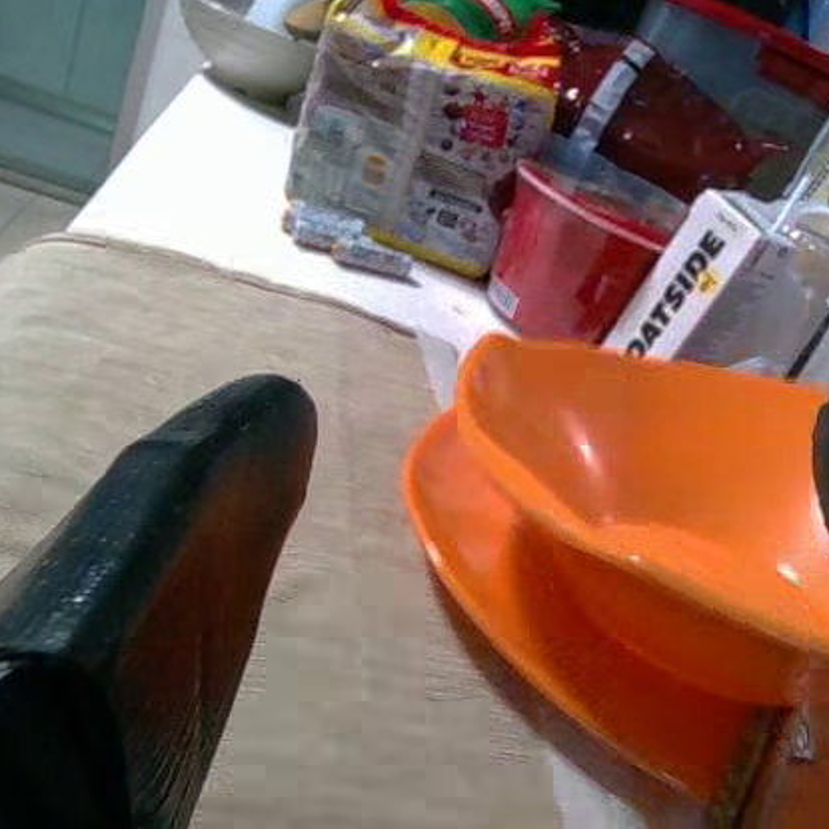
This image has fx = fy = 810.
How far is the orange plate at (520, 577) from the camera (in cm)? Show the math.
True size ≈ 13.0 cm
Edge pixels: (406, 464), (723, 777)
Apparent size = √((723 - 406)² + (777 - 464)²) = 445 px
Distance from the camera = focal length × true size / apparent size = 810 × 13.0 / 445 = 23.7 cm
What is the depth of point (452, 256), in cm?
51.6
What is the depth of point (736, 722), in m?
0.23
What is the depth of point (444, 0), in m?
0.55
